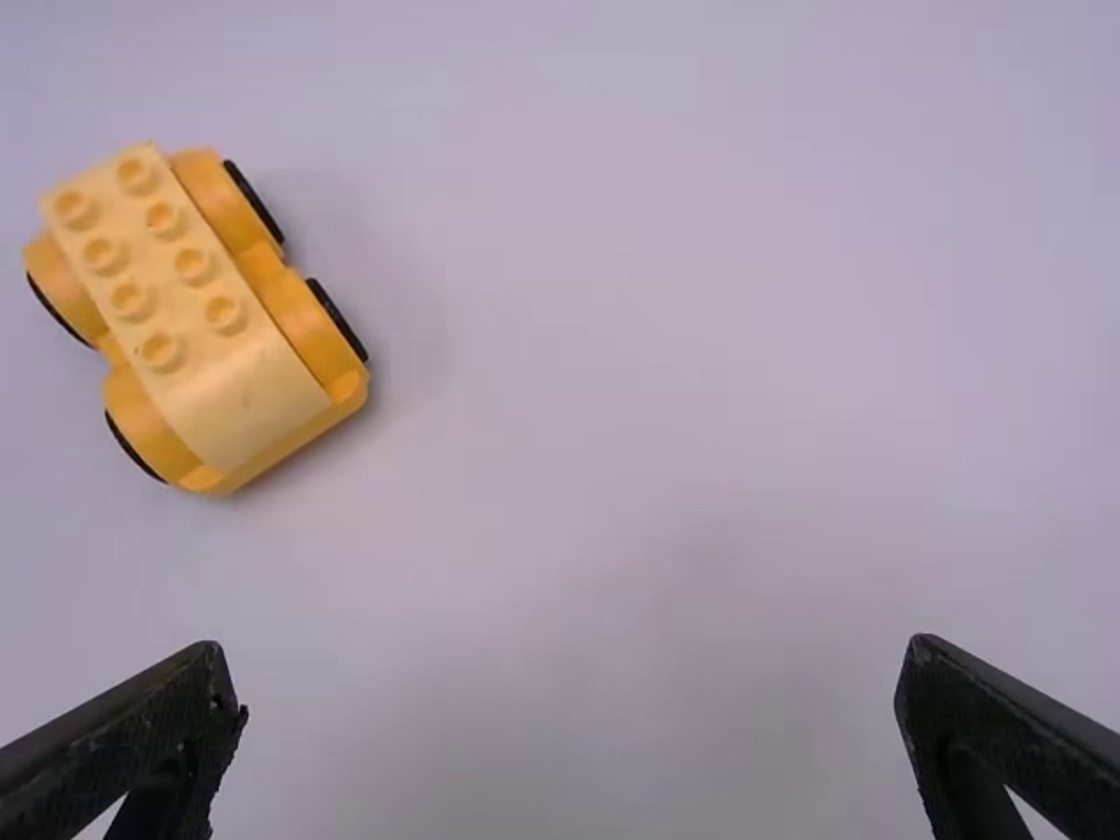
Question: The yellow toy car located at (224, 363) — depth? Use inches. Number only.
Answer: 6.1

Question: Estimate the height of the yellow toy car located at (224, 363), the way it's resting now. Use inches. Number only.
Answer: 1.8

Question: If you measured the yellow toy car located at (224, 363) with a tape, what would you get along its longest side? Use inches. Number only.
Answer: 3.4

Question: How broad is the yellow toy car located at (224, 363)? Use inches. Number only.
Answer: 2.0

